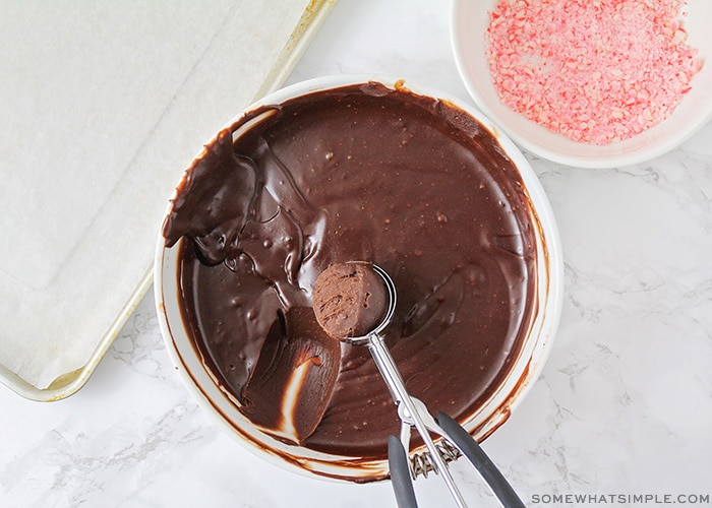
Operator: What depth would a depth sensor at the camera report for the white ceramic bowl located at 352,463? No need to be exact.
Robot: Maybe 512 mm.
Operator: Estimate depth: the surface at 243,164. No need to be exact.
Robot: 504 mm or so.
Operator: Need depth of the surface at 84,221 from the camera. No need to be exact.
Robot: Around 537 mm.
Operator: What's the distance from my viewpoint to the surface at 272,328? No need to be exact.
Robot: Roughly 511 mm from the viewpoint.
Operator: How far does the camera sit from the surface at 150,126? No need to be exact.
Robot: The camera is 533 mm from the surface at 150,126.
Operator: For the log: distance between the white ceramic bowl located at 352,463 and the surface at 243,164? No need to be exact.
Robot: I'd say 162 mm.
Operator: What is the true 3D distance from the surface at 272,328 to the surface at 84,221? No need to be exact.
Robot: Approximately 119 mm.
